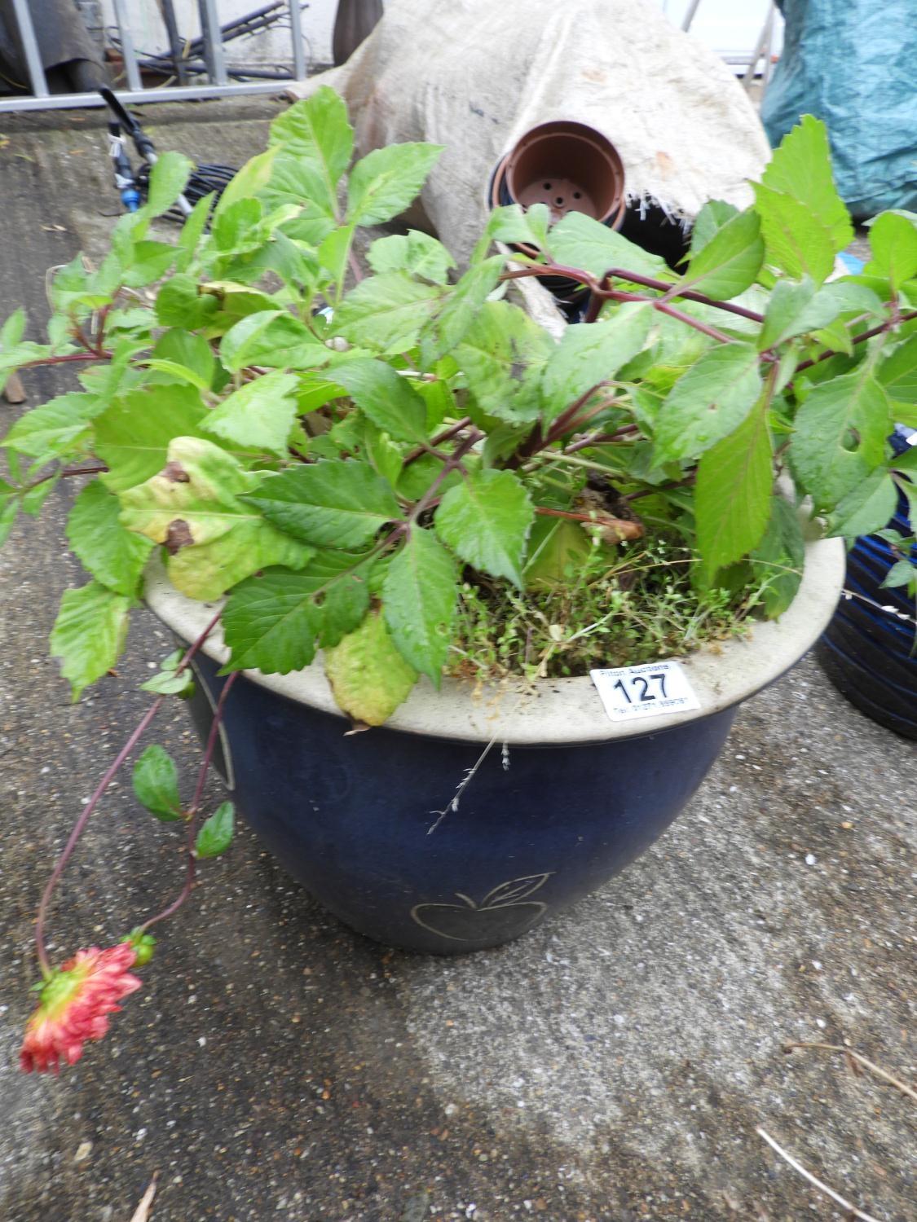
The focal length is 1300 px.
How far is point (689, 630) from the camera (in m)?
0.826
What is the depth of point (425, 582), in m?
0.727
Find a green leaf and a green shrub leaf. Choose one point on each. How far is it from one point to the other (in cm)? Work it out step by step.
Green leaf: pixel (207, 520), depth ≈ 73.5 cm
Green shrub leaf: pixel (328, 503), depth ≈ 73.5 cm
Gap across the image ≈ 6.9 cm
Depth gap = 73.5 − 73.5 = 0.0 cm
Straight-line distance = √(gap across the image² + depth gap²) = √(6.9² + 0.0²) = 6.9 cm
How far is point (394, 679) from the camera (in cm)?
75.1
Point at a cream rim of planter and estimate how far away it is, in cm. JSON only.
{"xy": [552, 696], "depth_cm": 79.1}
